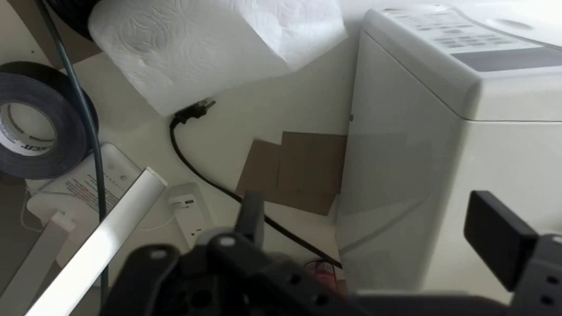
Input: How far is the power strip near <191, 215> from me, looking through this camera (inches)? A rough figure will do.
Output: I'd estimate 25in.
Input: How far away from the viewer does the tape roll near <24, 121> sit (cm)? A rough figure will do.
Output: The depth is 56cm.
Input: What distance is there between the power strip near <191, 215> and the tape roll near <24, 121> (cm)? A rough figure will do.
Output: Around 27cm, point to point.
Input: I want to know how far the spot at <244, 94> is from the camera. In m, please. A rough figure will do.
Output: The camera is 0.55m from the spot at <244, 94>.
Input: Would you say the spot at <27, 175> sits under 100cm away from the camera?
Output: Yep
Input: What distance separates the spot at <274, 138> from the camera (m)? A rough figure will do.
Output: It's roughly 0.59m from the lens.
